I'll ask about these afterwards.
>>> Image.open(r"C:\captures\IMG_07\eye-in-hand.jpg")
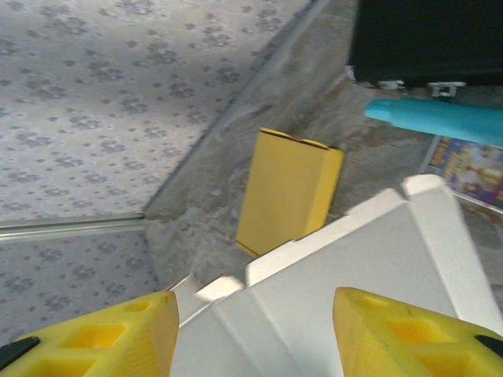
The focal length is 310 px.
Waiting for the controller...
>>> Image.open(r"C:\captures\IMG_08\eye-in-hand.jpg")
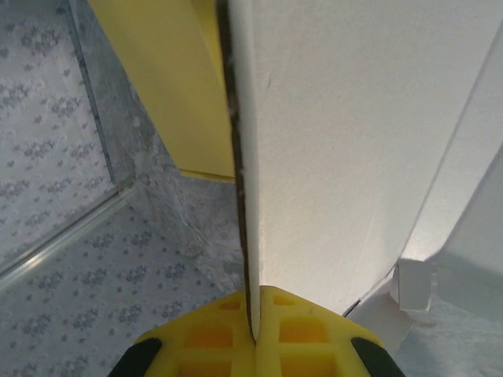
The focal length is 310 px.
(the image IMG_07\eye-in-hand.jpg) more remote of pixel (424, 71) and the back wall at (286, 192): the back wall at (286, 192)
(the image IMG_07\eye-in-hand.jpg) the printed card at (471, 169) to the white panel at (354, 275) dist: 190 mm
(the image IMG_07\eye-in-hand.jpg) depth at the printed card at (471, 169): 306 mm
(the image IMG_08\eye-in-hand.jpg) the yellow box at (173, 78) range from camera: 262 mm
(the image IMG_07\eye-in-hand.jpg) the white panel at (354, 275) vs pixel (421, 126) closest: the white panel at (354, 275)
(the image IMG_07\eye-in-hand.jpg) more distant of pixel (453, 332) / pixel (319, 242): pixel (319, 242)
